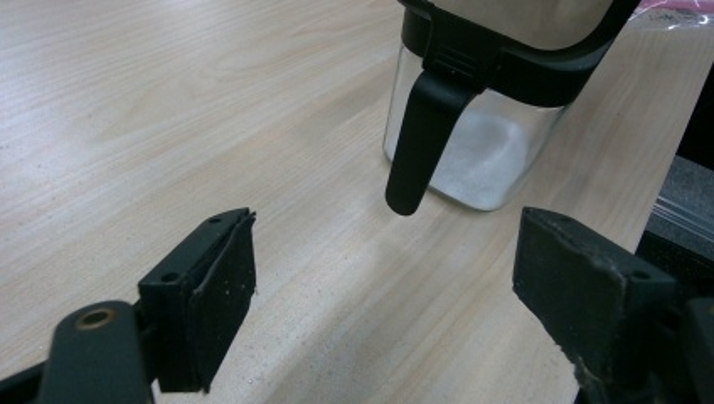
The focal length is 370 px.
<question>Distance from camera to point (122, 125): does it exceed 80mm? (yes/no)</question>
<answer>yes</answer>
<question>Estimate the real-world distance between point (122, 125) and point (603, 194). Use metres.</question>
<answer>About 0.267m, straight-line.</answer>
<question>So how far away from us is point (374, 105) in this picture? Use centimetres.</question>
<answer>Close to 23.1cm.</answer>
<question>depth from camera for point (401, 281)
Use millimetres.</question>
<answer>155mm from the camera.</answer>
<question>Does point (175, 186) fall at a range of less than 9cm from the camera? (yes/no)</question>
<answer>no</answer>
